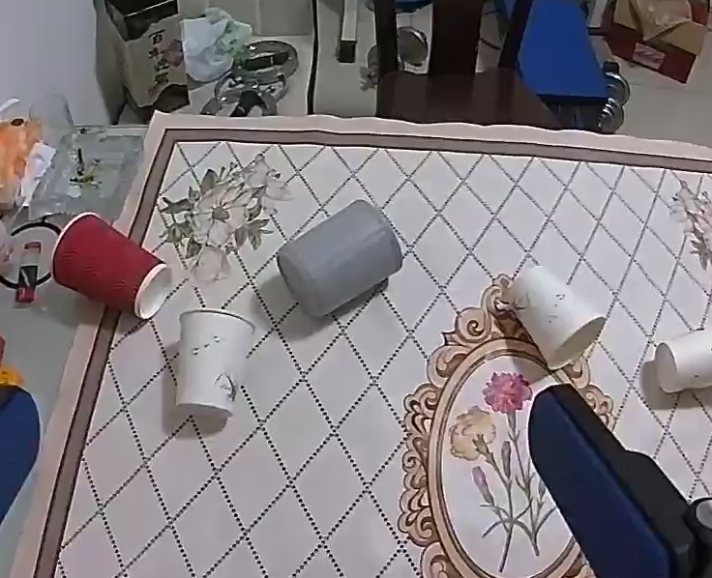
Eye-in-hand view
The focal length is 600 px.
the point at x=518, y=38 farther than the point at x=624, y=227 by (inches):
23.9
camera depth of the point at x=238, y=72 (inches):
49.9
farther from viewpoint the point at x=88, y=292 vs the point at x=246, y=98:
point at x=246, y=98
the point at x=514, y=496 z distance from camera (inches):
20.2
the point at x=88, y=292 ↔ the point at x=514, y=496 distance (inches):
18.1
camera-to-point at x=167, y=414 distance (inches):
21.4
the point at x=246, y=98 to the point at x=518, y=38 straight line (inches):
26.0
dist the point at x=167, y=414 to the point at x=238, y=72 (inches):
37.6
